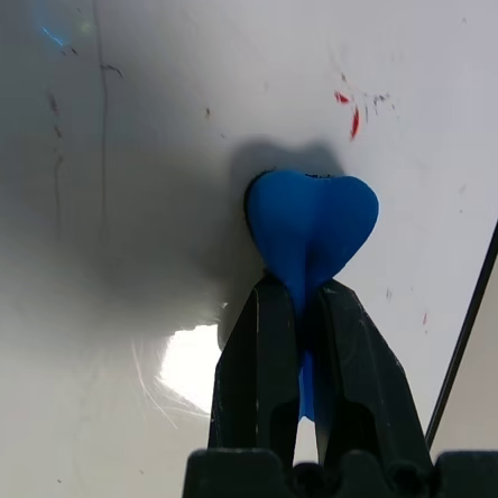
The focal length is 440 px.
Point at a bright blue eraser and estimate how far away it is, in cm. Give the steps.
Pixel: (310, 228)
Opposite edges: (248, 188), (345, 264)
Size in the image = √((345 - 248)² + (264 - 188)²) = 123 px
True size ≈ 3.4 cm
Depth = focal length · true size / size in the image = 440 · 3.4 / 123 = 12.2 cm
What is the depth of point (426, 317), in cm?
16.7
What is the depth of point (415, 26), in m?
0.126
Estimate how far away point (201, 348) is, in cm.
13.8
